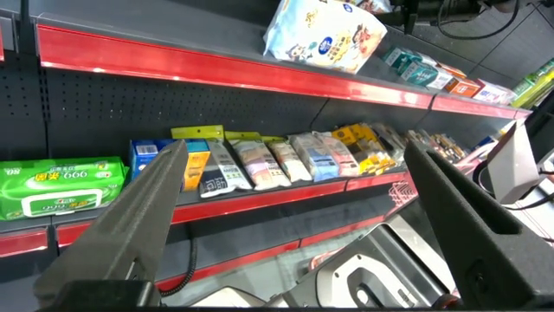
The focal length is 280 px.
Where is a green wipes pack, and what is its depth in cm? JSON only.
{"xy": [50, 186], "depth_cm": 51.8}
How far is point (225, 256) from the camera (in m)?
1.112
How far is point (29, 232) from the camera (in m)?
0.562
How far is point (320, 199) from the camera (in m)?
1.538
